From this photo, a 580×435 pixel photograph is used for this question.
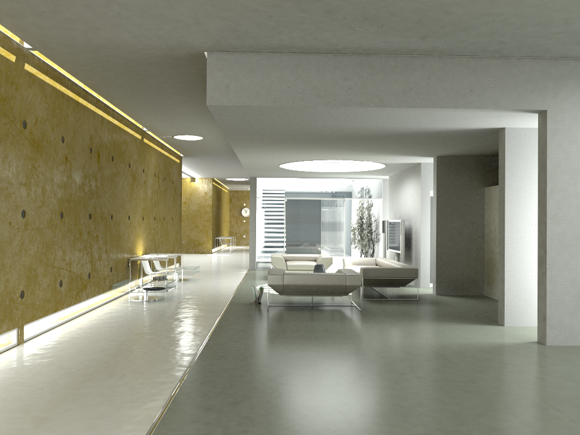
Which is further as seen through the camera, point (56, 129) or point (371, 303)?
point (371, 303)

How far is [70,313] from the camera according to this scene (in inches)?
276

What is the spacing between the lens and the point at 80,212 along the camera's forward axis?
285 inches

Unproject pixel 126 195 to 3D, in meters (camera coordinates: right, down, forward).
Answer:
(-3.07, -0.42, 9.41)

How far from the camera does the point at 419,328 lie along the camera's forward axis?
21.7 feet

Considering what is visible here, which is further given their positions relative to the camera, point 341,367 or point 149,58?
point 149,58

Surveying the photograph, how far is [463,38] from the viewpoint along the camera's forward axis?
205 inches

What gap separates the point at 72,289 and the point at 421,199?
7.14 metres

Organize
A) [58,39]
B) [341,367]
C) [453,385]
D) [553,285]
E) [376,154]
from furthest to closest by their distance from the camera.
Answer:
[376,154]
[553,285]
[58,39]
[341,367]
[453,385]

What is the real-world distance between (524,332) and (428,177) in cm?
496

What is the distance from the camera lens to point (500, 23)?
4802 millimetres

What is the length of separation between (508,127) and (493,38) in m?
1.93

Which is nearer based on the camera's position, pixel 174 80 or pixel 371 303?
pixel 174 80

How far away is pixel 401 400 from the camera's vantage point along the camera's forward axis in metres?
3.91

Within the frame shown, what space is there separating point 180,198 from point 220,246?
10953 millimetres

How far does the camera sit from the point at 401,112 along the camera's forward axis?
235 inches

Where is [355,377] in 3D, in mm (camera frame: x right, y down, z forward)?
(589, 1429, 4487)

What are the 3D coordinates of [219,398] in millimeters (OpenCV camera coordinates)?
(-551, 1414, 3924)

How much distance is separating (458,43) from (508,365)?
3344 millimetres

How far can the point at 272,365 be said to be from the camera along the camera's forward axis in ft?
15.9

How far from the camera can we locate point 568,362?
5.05 metres

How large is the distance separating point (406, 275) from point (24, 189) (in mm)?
6291

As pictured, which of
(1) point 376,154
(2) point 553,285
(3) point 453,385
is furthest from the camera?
(1) point 376,154
